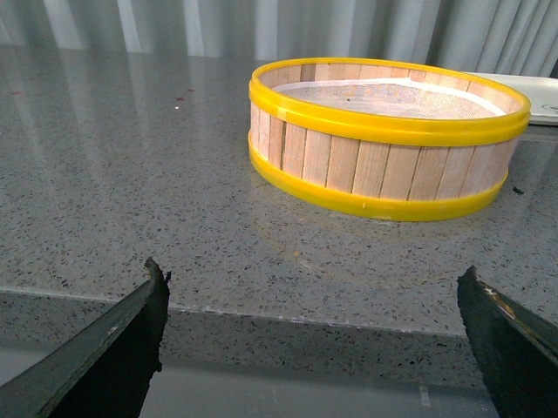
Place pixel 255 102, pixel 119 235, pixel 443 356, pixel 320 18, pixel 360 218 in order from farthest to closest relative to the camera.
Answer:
pixel 320 18 > pixel 255 102 > pixel 360 218 > pixel 119 235 > pixel 443 356

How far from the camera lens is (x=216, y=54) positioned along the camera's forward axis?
0.75m

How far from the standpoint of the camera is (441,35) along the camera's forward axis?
0.72 metres

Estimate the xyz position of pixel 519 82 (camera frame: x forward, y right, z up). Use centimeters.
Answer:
(63.1, 44.0, 24.2)

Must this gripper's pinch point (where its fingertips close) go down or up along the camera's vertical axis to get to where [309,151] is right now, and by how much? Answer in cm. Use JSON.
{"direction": "up", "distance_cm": 6.2}

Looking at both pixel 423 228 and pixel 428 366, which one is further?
pixel 423 228

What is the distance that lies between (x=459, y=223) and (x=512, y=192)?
8.1 cm

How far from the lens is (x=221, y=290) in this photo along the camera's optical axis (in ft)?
0.57

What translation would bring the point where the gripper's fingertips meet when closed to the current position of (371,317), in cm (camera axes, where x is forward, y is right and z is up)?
(6.1, 3.5, -2.7)

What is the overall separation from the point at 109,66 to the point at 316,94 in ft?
1.50

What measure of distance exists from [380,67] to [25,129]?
0.38 metres

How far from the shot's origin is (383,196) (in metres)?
0.22

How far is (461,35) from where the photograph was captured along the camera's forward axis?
2.263 feet

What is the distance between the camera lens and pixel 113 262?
0.19 metres

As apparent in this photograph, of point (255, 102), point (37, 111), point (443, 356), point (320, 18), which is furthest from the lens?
point (320, 18)

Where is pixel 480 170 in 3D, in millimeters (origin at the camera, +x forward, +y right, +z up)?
(223, 130, 28)

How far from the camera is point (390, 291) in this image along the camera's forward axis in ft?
0.58

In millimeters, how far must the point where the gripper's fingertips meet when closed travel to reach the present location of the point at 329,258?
98

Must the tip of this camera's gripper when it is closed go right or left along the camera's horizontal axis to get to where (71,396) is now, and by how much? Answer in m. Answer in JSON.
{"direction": "left", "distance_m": 0.045}

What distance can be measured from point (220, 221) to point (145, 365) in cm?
14.1

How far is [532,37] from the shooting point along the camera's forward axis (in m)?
0.68

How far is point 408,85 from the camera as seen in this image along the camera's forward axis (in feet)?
1.24

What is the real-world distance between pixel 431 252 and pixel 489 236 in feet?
0.16

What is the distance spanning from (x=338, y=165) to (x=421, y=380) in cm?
12.8

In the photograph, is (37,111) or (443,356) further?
(37,111)

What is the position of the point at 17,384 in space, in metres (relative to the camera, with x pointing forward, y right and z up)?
(0.060, -0.046, -0.030)

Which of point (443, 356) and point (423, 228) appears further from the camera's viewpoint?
point (423, 228)
